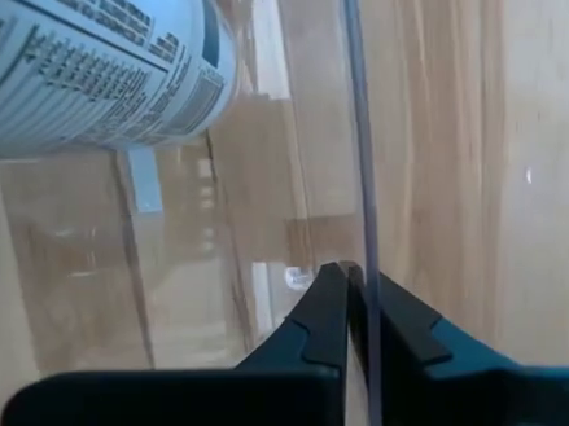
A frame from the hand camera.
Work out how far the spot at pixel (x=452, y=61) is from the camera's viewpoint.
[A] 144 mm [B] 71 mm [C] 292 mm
[A]
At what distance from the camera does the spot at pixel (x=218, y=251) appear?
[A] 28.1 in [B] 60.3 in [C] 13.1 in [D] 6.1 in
[D]
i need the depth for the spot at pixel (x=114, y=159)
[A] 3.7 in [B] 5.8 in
[B]
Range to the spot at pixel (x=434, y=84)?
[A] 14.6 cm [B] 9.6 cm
[A]
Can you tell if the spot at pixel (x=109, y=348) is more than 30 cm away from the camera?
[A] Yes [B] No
[B]
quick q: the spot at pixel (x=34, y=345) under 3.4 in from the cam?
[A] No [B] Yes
[A]
